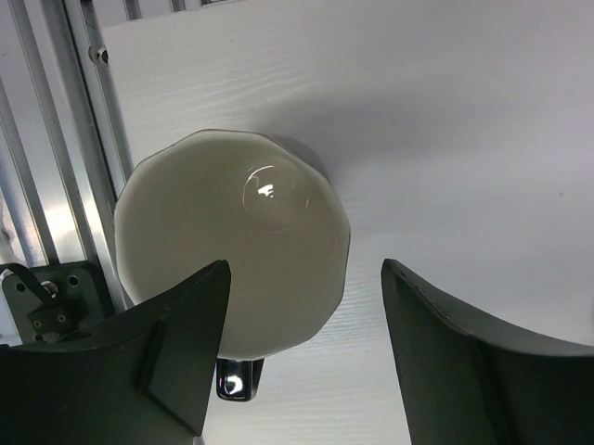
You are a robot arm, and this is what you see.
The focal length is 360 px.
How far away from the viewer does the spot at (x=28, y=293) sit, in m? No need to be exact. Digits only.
0.25

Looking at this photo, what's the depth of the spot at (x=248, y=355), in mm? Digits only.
132

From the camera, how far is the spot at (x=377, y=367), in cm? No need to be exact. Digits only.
26

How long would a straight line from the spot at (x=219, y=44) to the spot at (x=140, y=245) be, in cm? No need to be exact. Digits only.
14

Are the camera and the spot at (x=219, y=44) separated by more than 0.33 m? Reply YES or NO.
NO

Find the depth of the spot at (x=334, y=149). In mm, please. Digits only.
226

